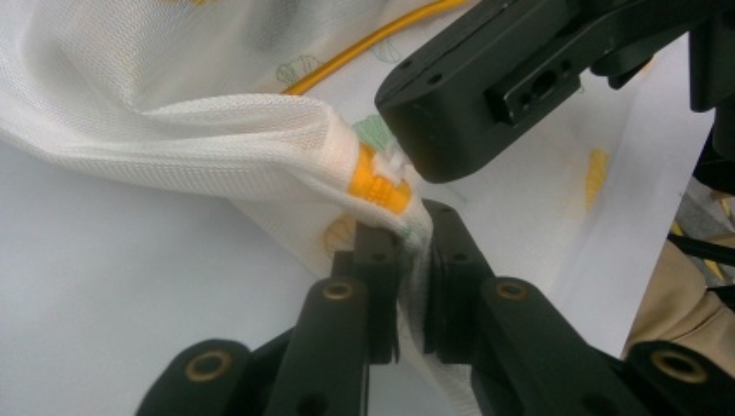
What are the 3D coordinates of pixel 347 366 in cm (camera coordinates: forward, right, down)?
(5.3, -0.3, 2.2)

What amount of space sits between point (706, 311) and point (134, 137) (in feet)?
1.280

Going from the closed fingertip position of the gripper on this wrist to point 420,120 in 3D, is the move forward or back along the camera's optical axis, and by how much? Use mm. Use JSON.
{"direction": "back", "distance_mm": 38}

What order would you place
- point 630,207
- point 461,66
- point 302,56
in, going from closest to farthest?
point 461,66 → point 302,56 → point 630,207

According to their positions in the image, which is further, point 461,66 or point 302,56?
point 302,56

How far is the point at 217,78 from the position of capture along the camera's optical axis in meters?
0.141

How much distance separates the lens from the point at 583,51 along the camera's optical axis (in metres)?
0.073

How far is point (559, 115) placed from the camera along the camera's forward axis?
0.211 metres

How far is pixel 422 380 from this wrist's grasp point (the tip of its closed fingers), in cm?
5.1

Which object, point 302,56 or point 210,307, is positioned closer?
point 210,307

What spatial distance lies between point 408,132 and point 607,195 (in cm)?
17.3

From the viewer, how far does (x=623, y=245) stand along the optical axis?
7.67 inches

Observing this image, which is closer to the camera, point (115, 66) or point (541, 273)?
point (115, 66)

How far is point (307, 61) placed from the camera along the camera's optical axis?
0.167m

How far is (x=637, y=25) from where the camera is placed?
2.89 inches

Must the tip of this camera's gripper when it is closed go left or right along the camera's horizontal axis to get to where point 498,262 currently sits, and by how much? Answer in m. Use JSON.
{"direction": "right", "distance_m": 0.048}

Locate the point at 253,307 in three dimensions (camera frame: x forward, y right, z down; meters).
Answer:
(0.125, -0.038, 0.033)

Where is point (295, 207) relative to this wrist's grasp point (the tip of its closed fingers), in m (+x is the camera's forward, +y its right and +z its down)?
(0.001, -0.032, -0.008)

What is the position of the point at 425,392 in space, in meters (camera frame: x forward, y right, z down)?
(0.123, 0.019, 0.060)

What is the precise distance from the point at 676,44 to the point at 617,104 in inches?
4.26

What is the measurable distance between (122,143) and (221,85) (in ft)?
0.184

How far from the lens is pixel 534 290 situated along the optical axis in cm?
7.0

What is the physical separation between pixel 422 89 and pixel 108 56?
0.092m

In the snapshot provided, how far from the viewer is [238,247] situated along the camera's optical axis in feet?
0.427

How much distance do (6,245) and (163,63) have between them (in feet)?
0.234

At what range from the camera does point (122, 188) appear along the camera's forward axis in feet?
0.409

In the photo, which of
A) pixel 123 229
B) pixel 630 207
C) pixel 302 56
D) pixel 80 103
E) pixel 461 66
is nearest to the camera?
pixel 461 66
